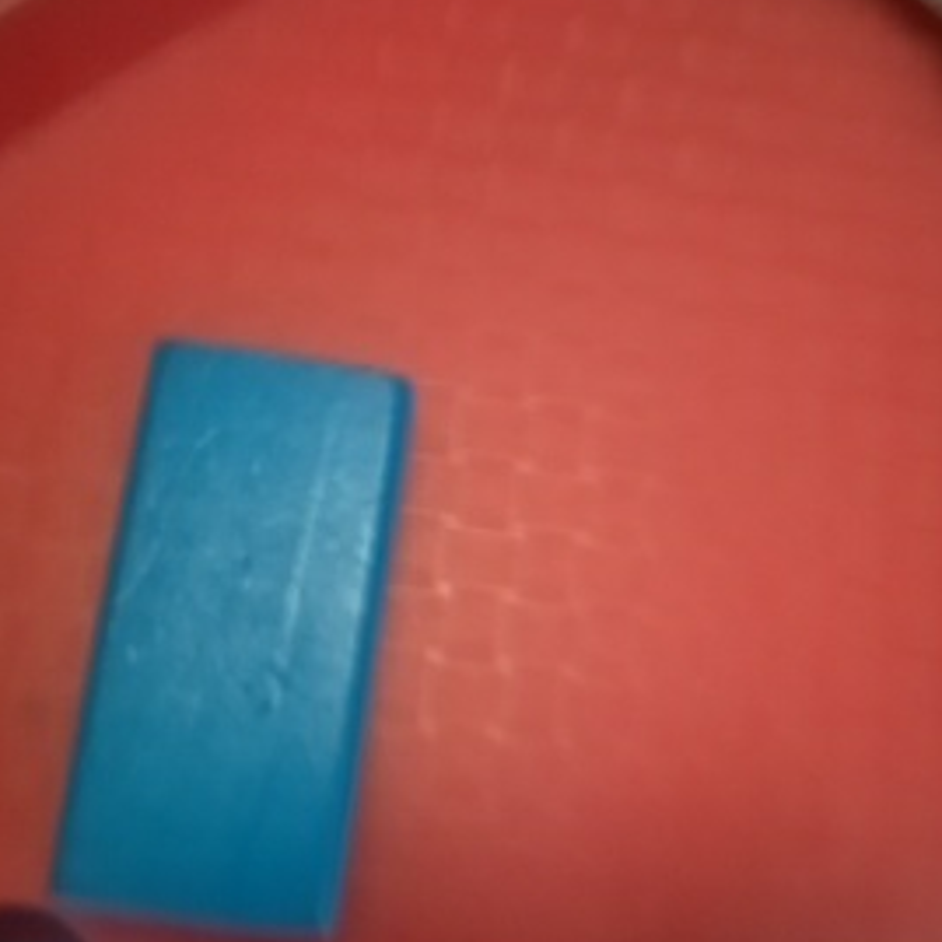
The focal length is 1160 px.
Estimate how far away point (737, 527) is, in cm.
15.1
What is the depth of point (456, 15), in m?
0.15
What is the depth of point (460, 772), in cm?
14.0
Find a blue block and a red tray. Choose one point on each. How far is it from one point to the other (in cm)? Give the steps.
Blue block: at (215, 772), depth ≈ 12.4 cm
Red tray: at (894, 499), depth ≈ 15.6 cm
Gap across the image ≈ 8.7 cm
Depth gap = 15.6 - 12.4 = 3.2 cm
Total distance = sqrt(gap across the image^2 + depth gap^2) = sqrt(8.7^2 + 3.2^2) = 9.3 cm
